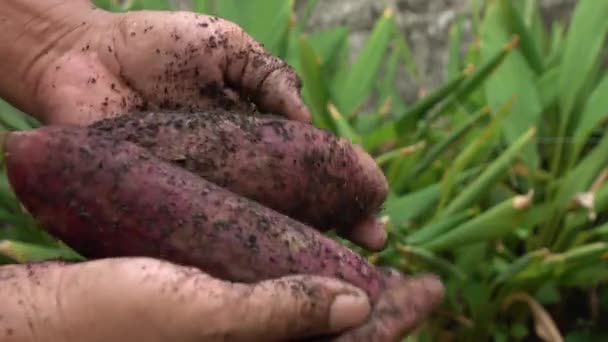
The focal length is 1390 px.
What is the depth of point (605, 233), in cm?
94.4
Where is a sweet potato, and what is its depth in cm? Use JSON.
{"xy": [265, 161], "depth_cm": 64.9}
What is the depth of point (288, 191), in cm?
65.5
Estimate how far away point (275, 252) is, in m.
0.609
